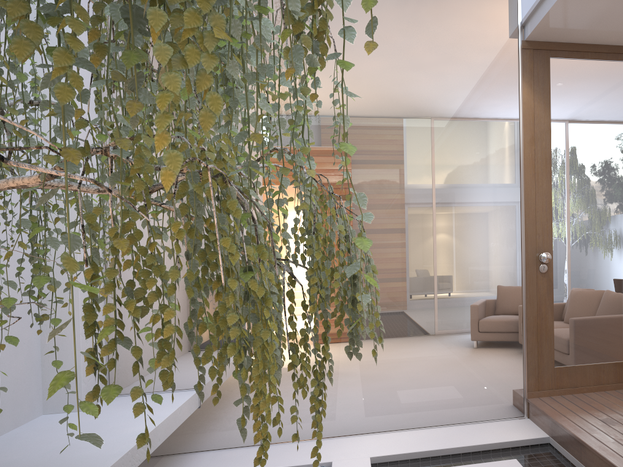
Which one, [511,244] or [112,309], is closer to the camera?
[112,309]

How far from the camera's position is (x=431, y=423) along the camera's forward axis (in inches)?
129

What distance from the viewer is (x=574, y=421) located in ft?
8.76

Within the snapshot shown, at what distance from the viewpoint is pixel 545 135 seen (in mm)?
3327

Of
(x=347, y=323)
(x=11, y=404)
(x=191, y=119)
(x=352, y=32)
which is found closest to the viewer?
(x=352, y=32)

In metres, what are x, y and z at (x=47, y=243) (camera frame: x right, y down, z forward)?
(-0.50, 0.02, 1.21)

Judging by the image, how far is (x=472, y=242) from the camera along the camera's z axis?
10.9 ft

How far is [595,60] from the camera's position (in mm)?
3342

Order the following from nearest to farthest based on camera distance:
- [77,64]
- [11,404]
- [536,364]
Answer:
[77,64] < [11,404] < [536,364]

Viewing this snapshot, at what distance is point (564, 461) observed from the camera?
2.58 m

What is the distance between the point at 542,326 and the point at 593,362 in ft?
1.56

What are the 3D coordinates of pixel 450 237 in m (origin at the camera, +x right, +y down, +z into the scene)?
(0.90, 0.02, 3.34)

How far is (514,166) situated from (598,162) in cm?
63

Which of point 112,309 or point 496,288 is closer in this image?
point 112,309

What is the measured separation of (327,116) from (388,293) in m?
1.20

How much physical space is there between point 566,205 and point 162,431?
2739 millimetres

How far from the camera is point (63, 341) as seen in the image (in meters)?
3.16

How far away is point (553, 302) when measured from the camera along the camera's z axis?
3.27 m

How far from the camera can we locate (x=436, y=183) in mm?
3367

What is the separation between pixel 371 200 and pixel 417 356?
1.08m

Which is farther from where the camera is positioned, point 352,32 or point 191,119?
point 191,119

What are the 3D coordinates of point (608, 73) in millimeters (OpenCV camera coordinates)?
(2030, -1151, 3330)

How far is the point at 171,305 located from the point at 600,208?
288cm
